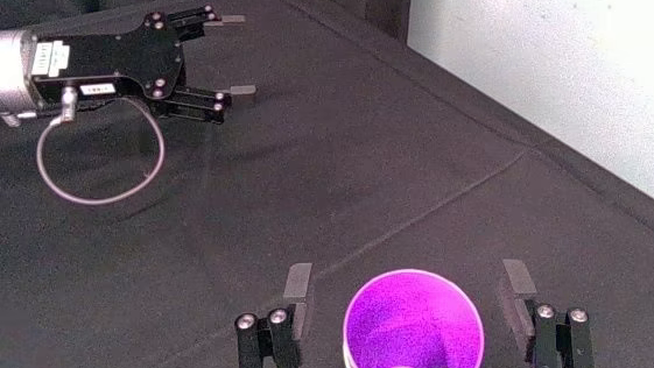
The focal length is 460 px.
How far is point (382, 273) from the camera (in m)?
0.34
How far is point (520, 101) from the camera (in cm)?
84.9
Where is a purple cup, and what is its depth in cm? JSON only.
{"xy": [410, 320], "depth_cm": 24.4}
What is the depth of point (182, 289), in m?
0.33
